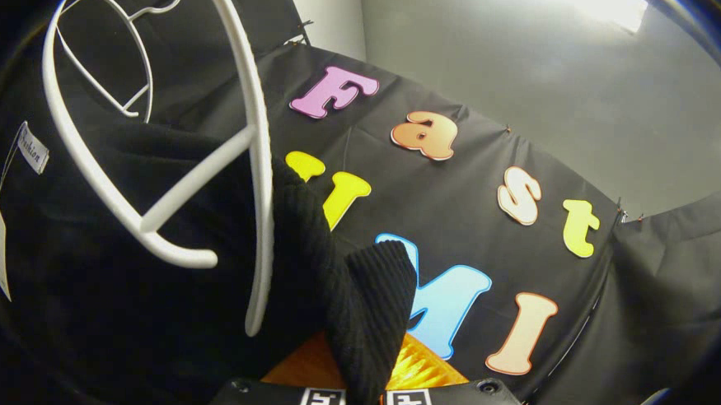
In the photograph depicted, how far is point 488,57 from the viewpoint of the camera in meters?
1.738

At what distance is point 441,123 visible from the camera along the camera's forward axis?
93.3 centimetres

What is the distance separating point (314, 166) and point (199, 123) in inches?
18.65

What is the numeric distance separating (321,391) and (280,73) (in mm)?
1193

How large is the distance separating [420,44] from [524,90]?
3.527 feet

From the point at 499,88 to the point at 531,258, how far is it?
78.45 inches

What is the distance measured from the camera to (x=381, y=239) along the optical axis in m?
0.707

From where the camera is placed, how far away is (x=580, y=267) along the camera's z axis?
0.632m

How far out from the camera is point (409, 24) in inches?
74.59

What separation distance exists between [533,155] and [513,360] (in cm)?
83.5

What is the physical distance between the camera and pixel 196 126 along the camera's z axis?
77.6cm

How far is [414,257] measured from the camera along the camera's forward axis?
0.681 m

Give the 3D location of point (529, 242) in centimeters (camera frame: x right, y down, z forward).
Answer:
(52.1, 14.0, 69.1)

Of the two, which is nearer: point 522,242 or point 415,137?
point 522,242

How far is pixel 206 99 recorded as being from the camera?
2.659 ft

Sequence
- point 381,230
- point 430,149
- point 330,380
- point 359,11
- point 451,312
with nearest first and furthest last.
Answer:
1. point 330,380
2. point 451,312
3. point 381,230
4. point 430,149
5. point 359,11

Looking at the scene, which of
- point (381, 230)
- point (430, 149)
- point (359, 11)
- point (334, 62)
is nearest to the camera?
point (381, 230)

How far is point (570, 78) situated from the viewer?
1.349 m

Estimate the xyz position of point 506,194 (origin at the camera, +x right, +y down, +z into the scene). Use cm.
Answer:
(47.8, -2.9, 77.7)

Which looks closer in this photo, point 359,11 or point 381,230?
point 381,230

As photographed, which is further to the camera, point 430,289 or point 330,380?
point 430,289

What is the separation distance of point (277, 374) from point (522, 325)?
74.8 cm

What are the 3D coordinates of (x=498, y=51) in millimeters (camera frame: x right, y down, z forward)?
(1130, -1412, 1620)
